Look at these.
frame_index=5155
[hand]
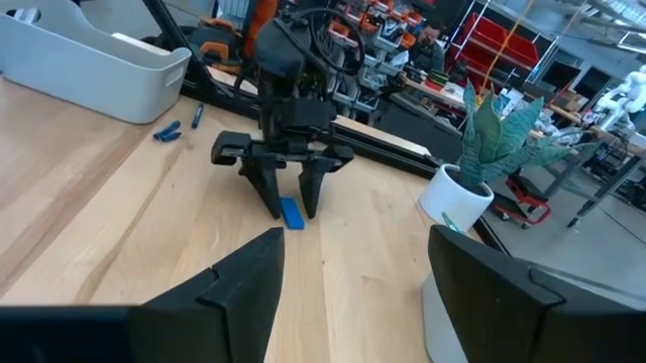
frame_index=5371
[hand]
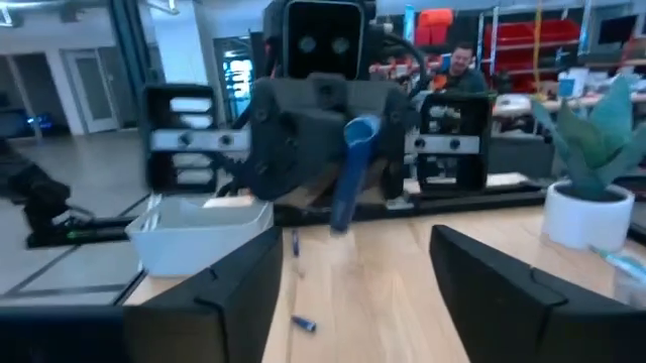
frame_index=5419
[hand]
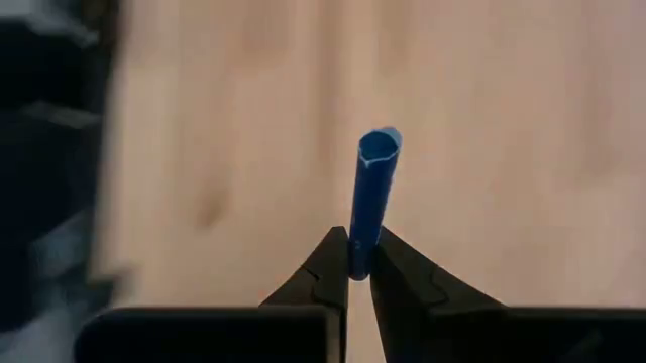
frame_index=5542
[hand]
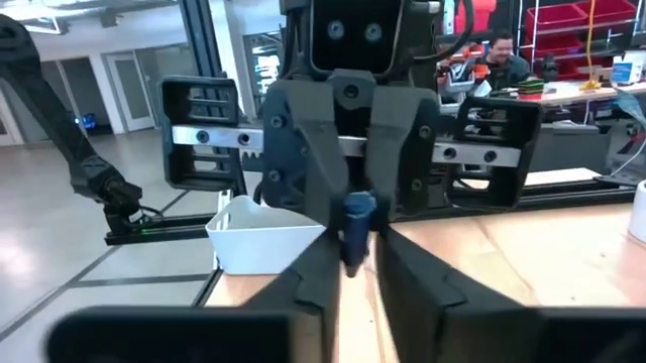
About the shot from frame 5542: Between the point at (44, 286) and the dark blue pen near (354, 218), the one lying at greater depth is the point at (44, 286).
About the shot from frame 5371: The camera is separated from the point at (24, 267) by 221 centimetres.
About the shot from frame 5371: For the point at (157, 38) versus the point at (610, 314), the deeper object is the point at (157, 38).
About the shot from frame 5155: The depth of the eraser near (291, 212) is 40 centimetres.
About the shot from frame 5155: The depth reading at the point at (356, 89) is 219 centimetres.
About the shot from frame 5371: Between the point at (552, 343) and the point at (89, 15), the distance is 583 centimetres.
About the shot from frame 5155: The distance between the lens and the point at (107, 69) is 38 centimetres.
